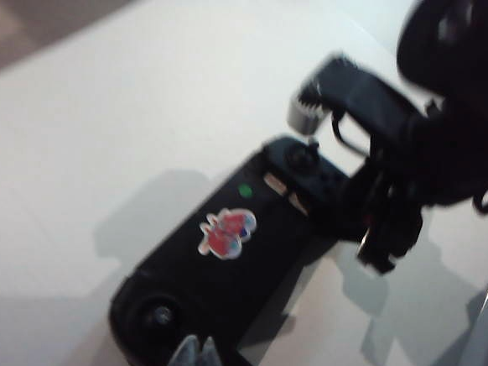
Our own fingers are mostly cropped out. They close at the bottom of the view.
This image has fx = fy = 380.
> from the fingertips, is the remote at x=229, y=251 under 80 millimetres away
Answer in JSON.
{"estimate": false}
